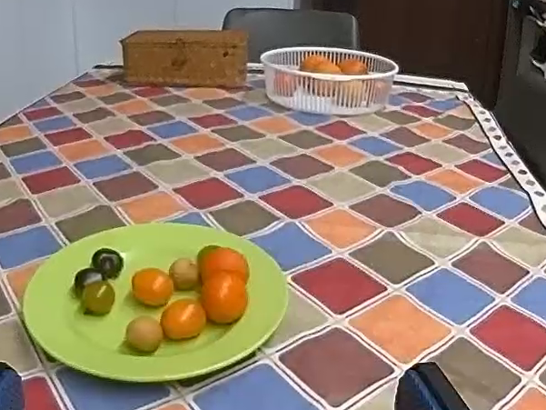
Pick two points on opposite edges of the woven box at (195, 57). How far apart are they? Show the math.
Real span ≈ 25.6 cm
Opposite edges: (122, 56), (246, 59)
Apparent span = √((246 - 122)² + (59 - 56)²) = 124 px
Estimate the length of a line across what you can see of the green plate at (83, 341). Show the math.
Real span ≈ 21.7 cm
Opposite edges: (23, 302), (286, 302)
Apparent span = 286 - 23 = 263 px
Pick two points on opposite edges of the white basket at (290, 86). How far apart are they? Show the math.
Real span ≈ 22.8 cm
Opposite edges: (265, 75), (391, 86)
Apparent span = √((391 - 265)² + (86 - 75)²) = 126 px
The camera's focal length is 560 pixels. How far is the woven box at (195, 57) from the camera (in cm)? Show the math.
Depth = focal length · real span / apparent span = 560 · 25.6 / 124 = 115.6 cm
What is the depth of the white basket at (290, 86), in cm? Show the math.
Depth = focal length · real span / apparent span = 560 · 22.8 / 126 = 101.3 cm
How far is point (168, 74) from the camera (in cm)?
112.4
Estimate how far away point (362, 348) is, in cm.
42.1
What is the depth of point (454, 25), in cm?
230.0
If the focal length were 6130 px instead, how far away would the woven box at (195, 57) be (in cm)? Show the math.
Depth = focal length · real span / apparent span = 6130 · 25.6 / 124 = 1265.5 cm
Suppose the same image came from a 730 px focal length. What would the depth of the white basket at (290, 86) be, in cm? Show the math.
Depth = focal length · real span / apparent span = 730 · 22.8 / 126 = 132.1 cm
